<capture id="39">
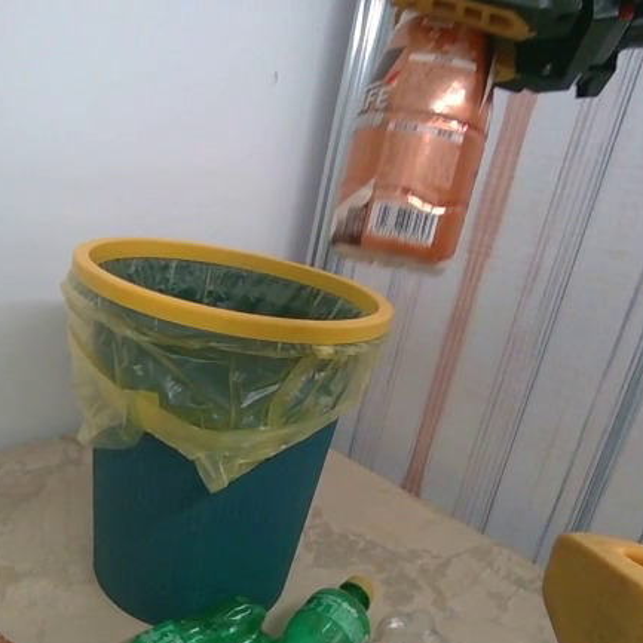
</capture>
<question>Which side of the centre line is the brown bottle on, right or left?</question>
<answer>right</answer>
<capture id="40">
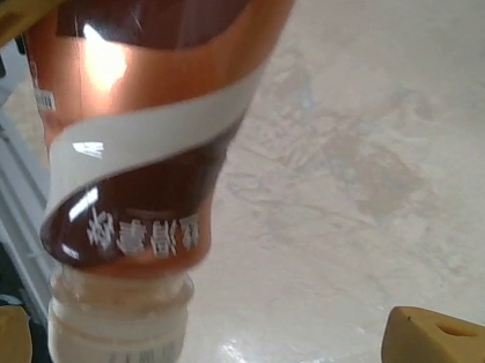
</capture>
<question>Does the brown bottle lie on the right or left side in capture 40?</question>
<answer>left</answer>
